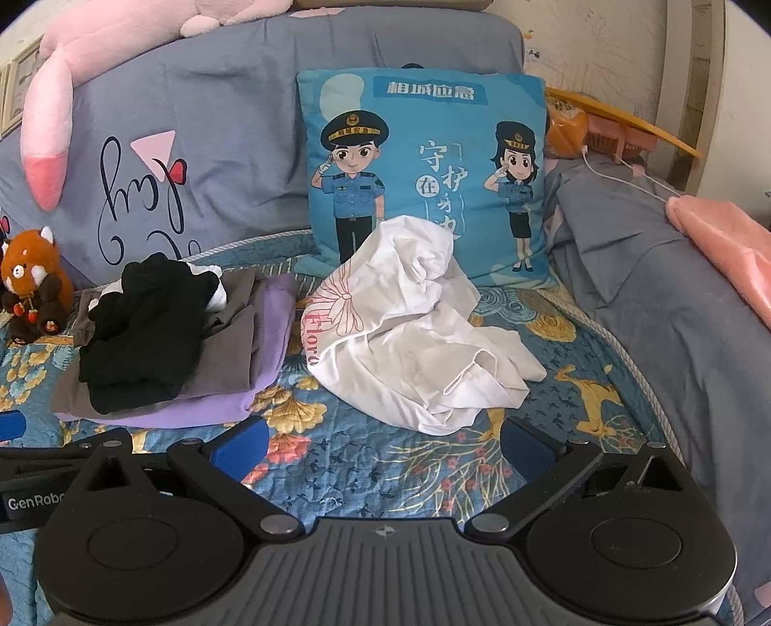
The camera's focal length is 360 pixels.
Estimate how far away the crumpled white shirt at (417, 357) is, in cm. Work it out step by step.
Actual size ≈ 21.3 cm
Edges: (350, 258), (465, 426)
Size in the image = √((465 - 350)² + (426 - 258)²) = 204 px
Distance from the camera = focal length × actual size / size in the image = 360 × 21.3 / 204 = 37.6 cm
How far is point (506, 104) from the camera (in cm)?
46.3
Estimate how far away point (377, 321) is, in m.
0.370
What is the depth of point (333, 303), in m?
0.397
